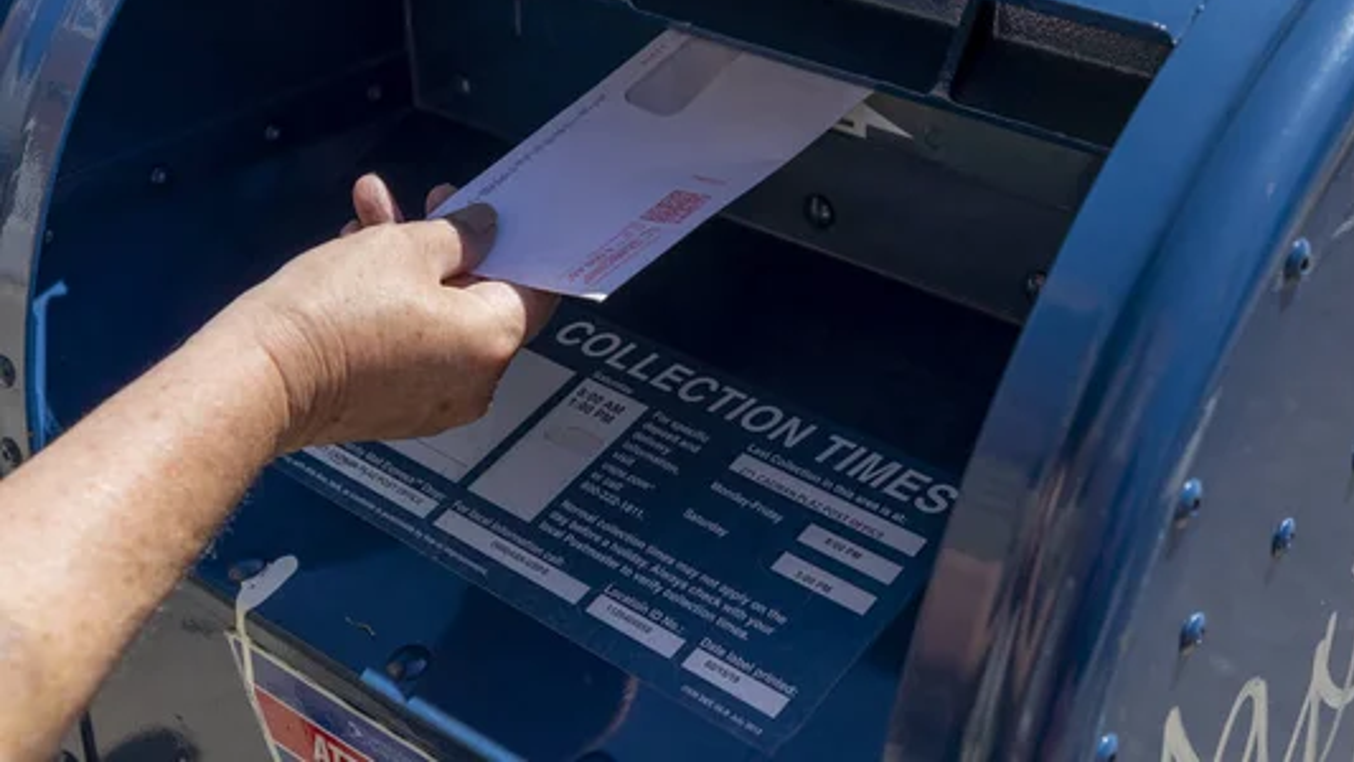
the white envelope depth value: 118.4 cm
